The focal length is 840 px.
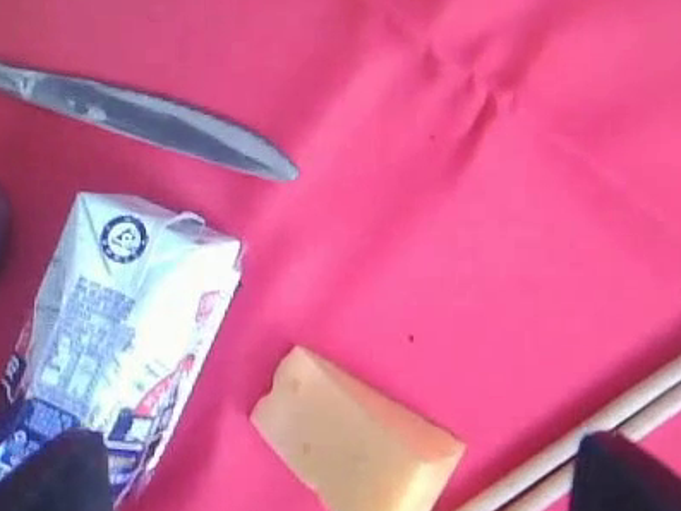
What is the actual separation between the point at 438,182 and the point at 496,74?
0.040m

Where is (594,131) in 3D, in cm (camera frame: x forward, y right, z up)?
(27.8, 8.3, 4.1)

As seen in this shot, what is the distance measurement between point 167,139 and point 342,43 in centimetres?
6.9

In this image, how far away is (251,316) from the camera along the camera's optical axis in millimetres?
295

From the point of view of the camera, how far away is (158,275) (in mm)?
250

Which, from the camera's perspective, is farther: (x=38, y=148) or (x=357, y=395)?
(x=38, y=148)

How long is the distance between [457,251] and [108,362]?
0.388ft

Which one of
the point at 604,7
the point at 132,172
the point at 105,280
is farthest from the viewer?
the point at 132,172

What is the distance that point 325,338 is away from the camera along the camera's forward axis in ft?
0.959

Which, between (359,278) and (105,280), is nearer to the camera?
(105,280)

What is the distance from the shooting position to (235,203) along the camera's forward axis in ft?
0.962

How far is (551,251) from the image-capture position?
0.926ft

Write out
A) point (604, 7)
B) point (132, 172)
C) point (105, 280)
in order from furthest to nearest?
point (132, 172)
point (604, 7)
point (105, 280)

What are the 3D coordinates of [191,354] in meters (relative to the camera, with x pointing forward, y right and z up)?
(0.275, -0.049, -0.032)

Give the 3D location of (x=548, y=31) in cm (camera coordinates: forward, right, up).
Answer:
(27.7, 6.8, 7.3)

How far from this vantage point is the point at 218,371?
0.298 meters

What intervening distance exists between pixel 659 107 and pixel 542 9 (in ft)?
0.162

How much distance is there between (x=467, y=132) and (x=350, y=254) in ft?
0.186

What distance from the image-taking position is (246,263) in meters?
0.294

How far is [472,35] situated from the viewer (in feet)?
0.919

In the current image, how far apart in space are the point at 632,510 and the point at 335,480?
0.174 meters

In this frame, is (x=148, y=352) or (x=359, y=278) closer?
(x=148, y=352)

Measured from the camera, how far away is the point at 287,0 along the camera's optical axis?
11.32 inches
